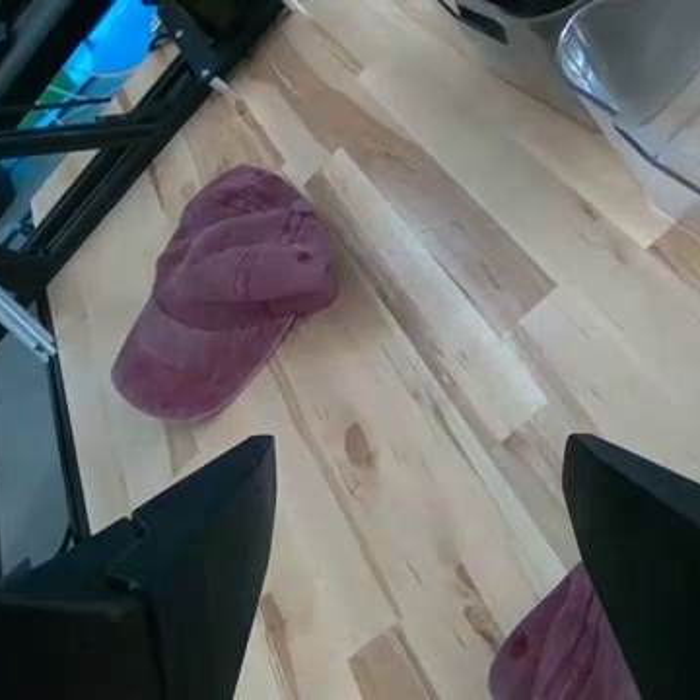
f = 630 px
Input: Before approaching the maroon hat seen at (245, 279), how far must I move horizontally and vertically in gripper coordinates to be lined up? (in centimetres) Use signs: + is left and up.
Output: (9.4, -4.6)
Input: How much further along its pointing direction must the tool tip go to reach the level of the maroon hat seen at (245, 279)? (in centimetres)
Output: 31.1
